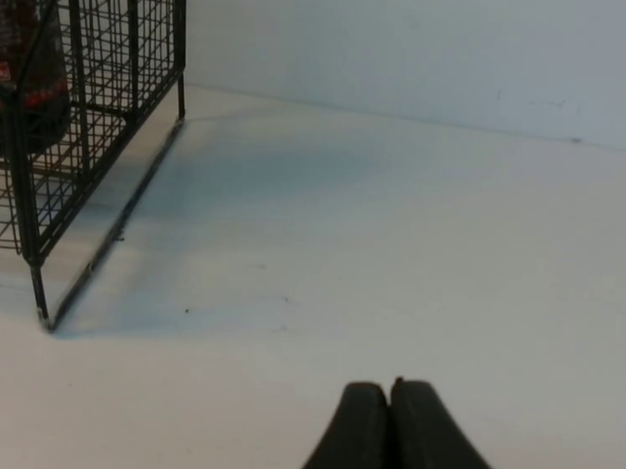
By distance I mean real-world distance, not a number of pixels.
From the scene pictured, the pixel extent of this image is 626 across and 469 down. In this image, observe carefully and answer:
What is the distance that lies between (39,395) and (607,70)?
44.4cm

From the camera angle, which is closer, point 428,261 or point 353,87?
point 428,261

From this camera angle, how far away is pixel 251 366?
36.1cm

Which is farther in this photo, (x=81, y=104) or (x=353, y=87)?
(x=353, y=87)

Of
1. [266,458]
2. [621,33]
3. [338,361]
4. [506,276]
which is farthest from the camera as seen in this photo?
[621,33]

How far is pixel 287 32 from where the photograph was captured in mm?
574

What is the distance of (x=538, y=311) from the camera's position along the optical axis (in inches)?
16.29

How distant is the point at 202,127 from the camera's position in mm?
557

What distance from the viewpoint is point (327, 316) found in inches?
15.57

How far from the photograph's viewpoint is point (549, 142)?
59.2 cm

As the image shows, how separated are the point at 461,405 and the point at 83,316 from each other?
0.188 meters

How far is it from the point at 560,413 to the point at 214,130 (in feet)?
1.054

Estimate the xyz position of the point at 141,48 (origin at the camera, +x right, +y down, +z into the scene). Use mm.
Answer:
(-110, -120, 499)

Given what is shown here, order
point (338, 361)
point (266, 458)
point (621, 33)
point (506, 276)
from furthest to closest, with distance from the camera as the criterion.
point (621, 33)
point (506, 276)
point (338, 361)
point (266, 458)

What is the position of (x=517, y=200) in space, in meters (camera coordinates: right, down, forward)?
(0.141, -0.024, 0.513)

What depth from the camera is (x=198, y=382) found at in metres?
0.350

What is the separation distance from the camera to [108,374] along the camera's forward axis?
34.9 cm

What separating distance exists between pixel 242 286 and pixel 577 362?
0.180m

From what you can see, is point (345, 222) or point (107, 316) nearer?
point (107, 316)

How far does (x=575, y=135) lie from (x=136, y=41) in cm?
34.0

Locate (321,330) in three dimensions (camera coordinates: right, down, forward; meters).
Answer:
(0.004, 0.049, 0.386)

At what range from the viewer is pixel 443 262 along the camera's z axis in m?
0.445

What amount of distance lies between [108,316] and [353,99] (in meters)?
0.294
